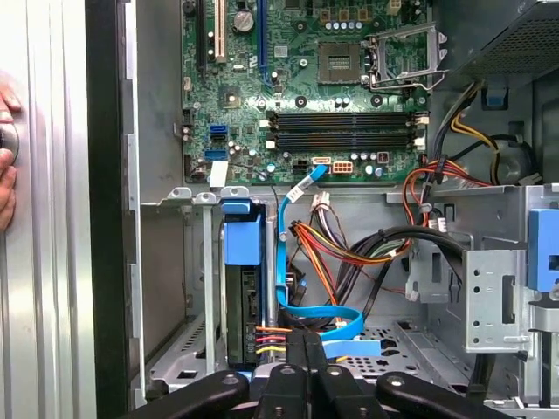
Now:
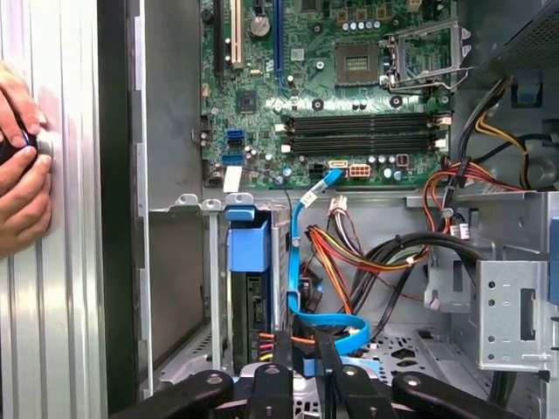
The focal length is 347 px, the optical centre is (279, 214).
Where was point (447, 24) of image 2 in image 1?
[425, 28]
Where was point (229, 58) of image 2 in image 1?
[212, 52]
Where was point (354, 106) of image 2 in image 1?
[336, 104]
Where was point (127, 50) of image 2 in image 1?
[117, 37]
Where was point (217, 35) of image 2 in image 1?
[199, 28]
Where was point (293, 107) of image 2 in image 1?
[277, 104]
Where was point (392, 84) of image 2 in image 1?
[373, 83]
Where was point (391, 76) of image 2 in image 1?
[372, 76]
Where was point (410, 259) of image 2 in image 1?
[393, 252]
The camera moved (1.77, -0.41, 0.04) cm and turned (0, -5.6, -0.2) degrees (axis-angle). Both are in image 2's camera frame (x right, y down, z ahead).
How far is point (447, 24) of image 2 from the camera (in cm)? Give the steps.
Match in image 1: (425, 28)
Lens distortion: small
With the camera's turn undone = (425, 28) rotated by (0, 5.6, 0.2) degrees = (467, 20)
Shift in x = 467 − 447 = 20 px
Pixels from centre = 467 − 279 = 188 px
Depth = (focal length × move right − pixels from centre × move ahead) / shift = (347 × 1.77 − 188 × 0.04) / 20 = (614.19 − 7.52) / 20 = 606.67 / 20 = 30.3 cm
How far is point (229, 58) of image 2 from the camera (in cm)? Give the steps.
Match in image 1: (212, 52)
Lens distortion: small
With the camera's turn undone = (212, 52) rotated by (0, 5.6, 0.2) degrees = (247, 54)
Shift in x = 247 − 229 = 18 px
Pixels from centre = 247 − 279 = -32 px
Depth = (focal length × move right − pixels from centre × move ahead) / shift = (347 × 1.77 − (-32) × 0.04) / 18 = (614.19 − (-1.28)) / 18 = 615.47 / 18 = 34.2 cm
